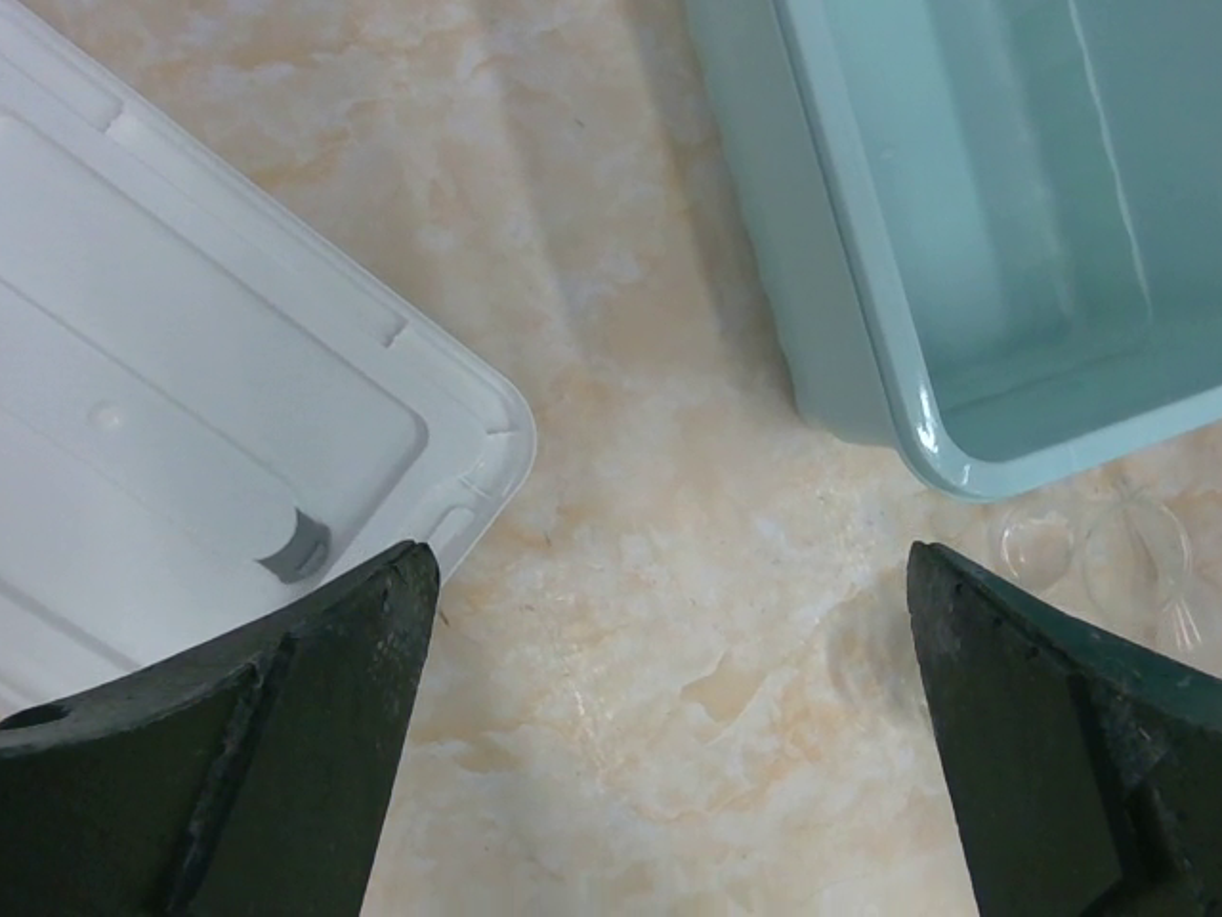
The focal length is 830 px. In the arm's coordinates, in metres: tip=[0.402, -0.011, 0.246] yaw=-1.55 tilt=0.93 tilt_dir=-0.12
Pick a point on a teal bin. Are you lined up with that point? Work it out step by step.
Teal bin: pixel (1068, 191)
Spot straight below the gripper: (578, 525)
Offset right in the picture ~ 0.244 m
Offset up in the picture ~ 0.166 m
Picture right, in the arm's axes = (cos(yaw), sin(yaw)) = (cos(-1.55), sin(-1.55)) = (0.021, -1.000)
Picture up, in the arm's axes = (-sin(yaw), cos(yaw)) = (1.000, 0.021)
Move = offset right * picture right + offset up * picture up = 0.244 * (0.021, -1.000) + 0.166 * (1.000, 0.021) = (0.171, -0.241) m
Goal = tip + move = (0.402, -0.011) + (0.171, -0.241) = (0.573, -0.252) m
Length of the move = sqrt(0.171**2 + (-0.241)**2) = 0.296 m
Lined up (within 0.02 m)? 0.296 >= 0.02, so no
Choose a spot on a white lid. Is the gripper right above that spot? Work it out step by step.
White lid: pixel (163, 415)
Spot straight below the gripper: (578, 525)
Offset right in the picture ~ -0.170 m
Offset up in the picture ~ 0.046 m
Picture right, in the arm's axes = (cos(yaw), sin(yaw)) = (cos(-1.55), sin(-1.55)) = (0.021, -1.000)
Picture up, in the arm's axes = (-sin(yaw), cos(yaw)) = (1.000, 0.021)
Move = offset right * picture right + offset up * picture up = -0.170 * (0.021, -1.000) + 0.046 * (1.000, 0.021) = (0.042, 0.171) m
Goal = tip + move = (0.402, -0.011) + (0.042, 0.171) = (0.444, 0.160) m
Length of the move = sqrt(0.042**2 + 0.171**2) = 0.176 m
Lined up (within 0.02 m)? 0.176 >= 0.02, so no
